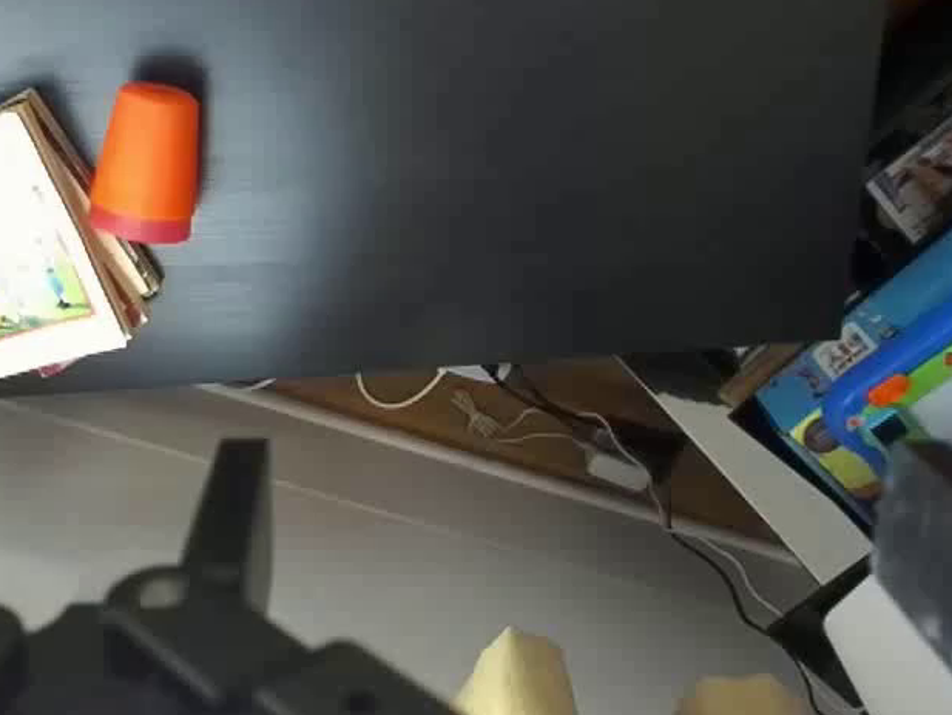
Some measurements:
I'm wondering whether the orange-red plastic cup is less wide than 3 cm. no
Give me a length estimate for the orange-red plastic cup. 11.0 cm
